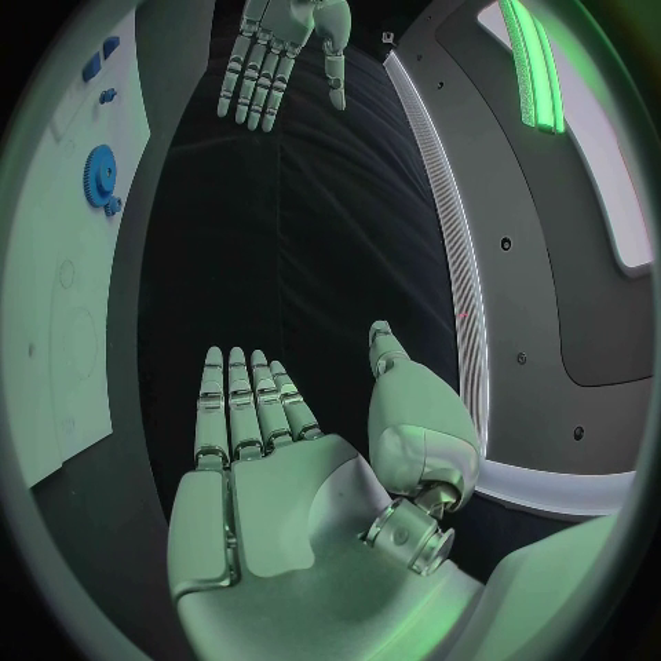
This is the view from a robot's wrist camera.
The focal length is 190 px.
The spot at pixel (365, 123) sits 101.0 cm from the camera.
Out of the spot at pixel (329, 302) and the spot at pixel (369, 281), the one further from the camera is the spot at pixel (369, 281).
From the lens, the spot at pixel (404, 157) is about 117.5 cm away.
